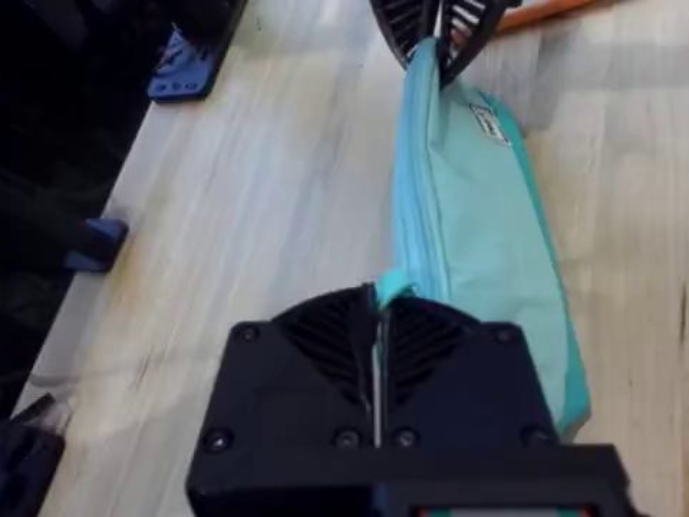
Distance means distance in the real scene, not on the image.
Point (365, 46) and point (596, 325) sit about 284 mm from each other.
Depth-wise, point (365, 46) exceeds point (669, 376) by 177 mm.
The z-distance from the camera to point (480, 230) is 243 mm.
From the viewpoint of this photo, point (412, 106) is 262 mm away.
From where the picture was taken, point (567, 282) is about 287 mm away.
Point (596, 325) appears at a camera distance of 271 mm.
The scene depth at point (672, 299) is 261 mm.
